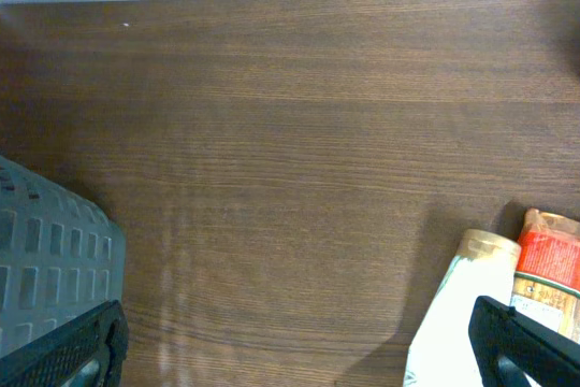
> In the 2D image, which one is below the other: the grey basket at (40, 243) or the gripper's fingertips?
The gripper's fingertips
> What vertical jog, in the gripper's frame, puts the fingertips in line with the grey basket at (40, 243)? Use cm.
Down 6.9 centimeters
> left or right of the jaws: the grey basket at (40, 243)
Left
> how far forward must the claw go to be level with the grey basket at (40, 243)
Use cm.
Roughly 13.7 centimeters
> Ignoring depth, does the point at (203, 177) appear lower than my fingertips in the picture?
No
